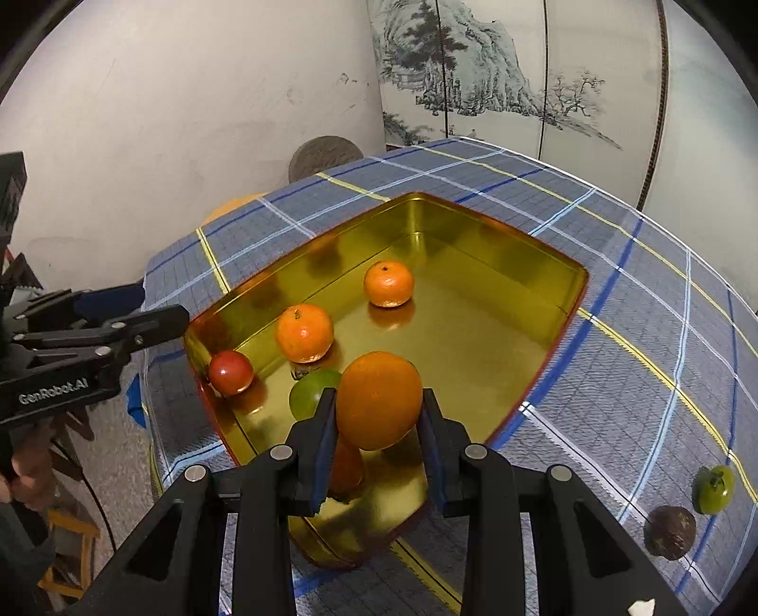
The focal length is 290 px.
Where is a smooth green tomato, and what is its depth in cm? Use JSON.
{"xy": [311, 394], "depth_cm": 14.7}
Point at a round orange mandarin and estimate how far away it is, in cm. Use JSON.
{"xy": [379, 401], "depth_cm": 9.6}
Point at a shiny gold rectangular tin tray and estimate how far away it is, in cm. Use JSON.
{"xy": [517, 266], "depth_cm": 21.7}
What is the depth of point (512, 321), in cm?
20.3
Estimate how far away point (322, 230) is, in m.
0.313
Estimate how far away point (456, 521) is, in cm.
12.2
